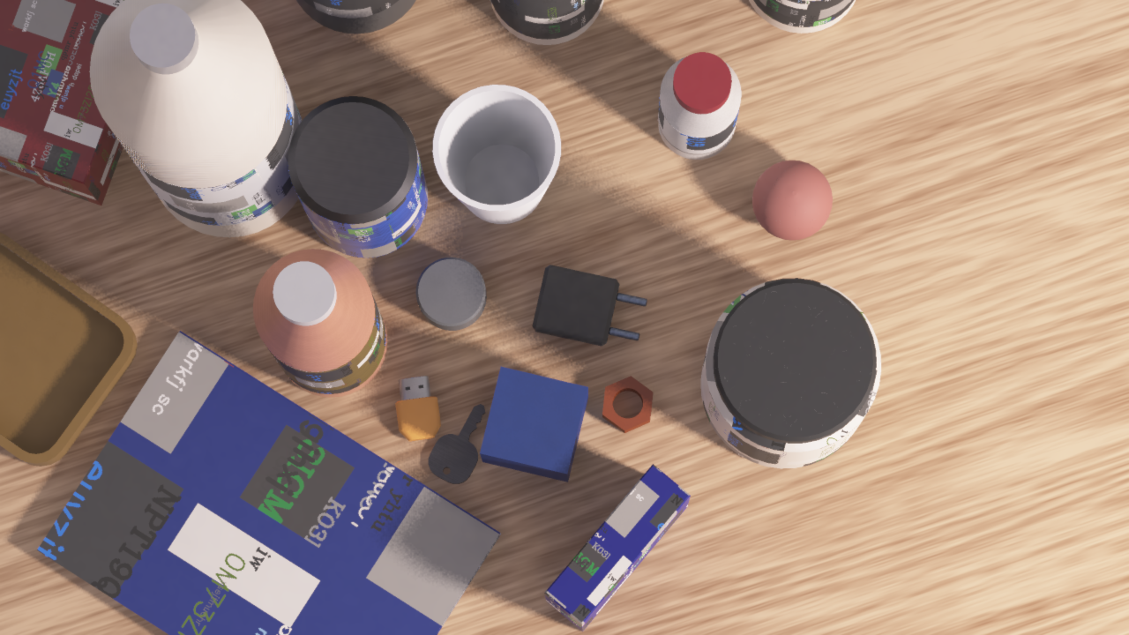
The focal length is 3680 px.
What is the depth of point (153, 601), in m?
1.944
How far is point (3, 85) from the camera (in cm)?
192.3
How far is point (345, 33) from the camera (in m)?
1.996
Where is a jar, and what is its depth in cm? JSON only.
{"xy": [789, 372], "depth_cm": 185.5}
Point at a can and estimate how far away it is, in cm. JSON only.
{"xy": [358, 176], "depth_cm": 186.2}
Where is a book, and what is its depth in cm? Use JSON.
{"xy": [259, 517], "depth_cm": 195.0}
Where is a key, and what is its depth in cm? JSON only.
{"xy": [457, 451], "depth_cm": 196.1}
